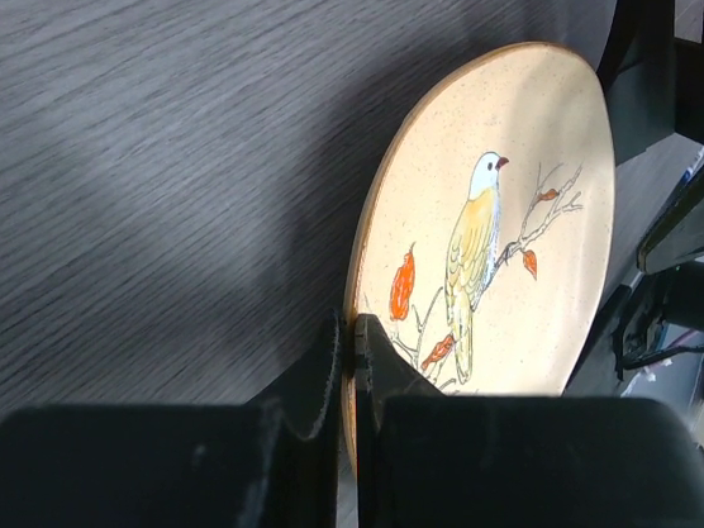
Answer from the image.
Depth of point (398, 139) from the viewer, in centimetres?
14.4 cm
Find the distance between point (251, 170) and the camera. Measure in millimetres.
138 mm
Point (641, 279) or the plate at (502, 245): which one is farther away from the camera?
point (641, 279)
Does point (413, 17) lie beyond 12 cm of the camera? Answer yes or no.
yes
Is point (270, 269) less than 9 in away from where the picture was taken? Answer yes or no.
yes
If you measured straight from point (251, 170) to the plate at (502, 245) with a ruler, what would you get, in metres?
0.128 m
